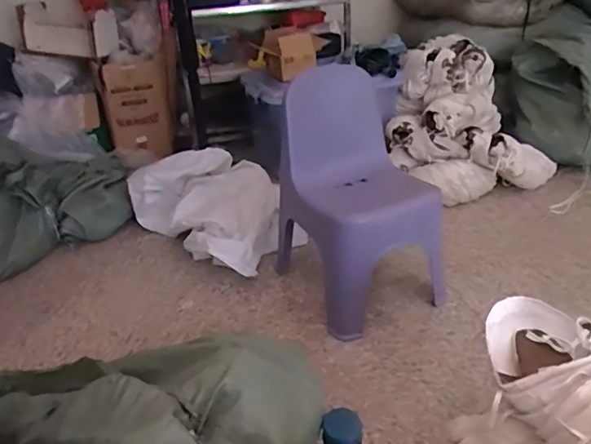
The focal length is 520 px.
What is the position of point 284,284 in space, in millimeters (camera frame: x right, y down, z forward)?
(-31, 169, 1399)

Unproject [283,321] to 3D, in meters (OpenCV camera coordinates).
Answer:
(-0.031, 0.250, 1.296)

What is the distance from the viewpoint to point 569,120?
1.808 meters

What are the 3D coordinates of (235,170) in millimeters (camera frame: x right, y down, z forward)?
(-189, -160, 1622)

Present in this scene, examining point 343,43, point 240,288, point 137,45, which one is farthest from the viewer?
point 343,43

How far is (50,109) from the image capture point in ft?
5.017

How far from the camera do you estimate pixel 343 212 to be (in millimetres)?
1298

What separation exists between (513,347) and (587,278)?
0.754m

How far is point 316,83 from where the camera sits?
122.3 cm

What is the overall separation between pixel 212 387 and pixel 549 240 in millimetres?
1210

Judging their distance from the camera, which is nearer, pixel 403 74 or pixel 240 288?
pixel 240 288

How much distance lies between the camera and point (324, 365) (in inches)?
46.18

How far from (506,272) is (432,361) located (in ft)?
1.329

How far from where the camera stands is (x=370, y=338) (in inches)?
48.43

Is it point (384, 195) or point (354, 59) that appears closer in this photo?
point (384, 195)

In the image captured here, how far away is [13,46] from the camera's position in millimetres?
1501

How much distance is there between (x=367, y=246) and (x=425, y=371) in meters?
0.311

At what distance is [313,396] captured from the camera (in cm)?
81.6

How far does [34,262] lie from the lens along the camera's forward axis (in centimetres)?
139.9

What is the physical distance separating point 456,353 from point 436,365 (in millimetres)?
72

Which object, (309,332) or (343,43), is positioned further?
(343,43)

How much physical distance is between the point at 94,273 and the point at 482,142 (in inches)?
50.75

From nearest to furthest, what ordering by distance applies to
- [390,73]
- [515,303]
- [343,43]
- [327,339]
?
[515,303] < [327,339] < [390,73] < [343,43]
